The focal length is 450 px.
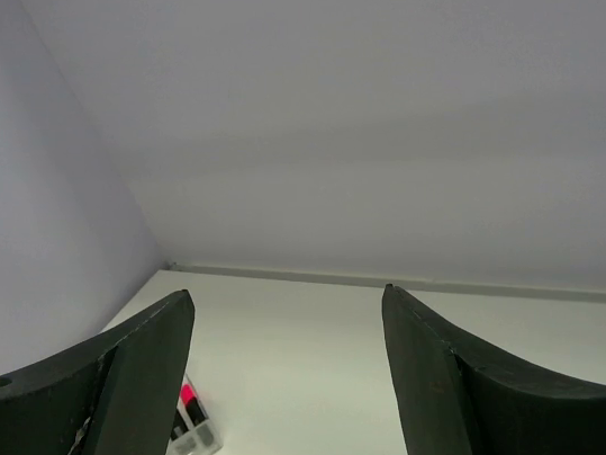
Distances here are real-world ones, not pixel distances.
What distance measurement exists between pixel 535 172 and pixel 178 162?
60.0cm

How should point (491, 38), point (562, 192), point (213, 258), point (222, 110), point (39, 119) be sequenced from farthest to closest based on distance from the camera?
point (213, 258) > point (39, 119) > point (222, 110) > point (562, 192) > point (491, 38)

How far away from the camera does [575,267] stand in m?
0.640

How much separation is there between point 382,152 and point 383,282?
24.4 centimetres

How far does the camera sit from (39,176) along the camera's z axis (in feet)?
2.548

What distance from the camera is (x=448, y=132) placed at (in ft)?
1.974

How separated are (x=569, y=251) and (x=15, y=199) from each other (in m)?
0.874

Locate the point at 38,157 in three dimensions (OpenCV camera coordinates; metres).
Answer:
(-0.463, -0.123, 0.774)

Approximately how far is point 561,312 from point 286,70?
526 mm

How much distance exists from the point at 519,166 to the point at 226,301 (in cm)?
55.2

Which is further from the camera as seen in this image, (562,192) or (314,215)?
(314,215)

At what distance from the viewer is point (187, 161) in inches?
32.56

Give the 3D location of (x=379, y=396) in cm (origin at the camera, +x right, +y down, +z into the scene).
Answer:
(10.3, 22.8, 59.2)

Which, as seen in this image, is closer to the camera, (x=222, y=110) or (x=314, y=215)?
(x=222, y=110)

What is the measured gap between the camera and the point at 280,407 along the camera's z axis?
61.8 centimetres

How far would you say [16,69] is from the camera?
0.738 meters

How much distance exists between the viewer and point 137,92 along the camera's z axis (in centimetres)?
77.7

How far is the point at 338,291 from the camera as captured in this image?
0.792 m

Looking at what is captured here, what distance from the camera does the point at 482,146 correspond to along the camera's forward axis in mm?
594

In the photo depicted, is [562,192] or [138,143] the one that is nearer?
[562,192]

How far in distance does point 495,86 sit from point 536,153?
105mm

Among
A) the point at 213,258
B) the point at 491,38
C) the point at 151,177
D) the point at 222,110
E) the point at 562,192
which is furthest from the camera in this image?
the point at 213,258

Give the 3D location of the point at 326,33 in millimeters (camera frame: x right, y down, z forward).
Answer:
(31, -255, 591)
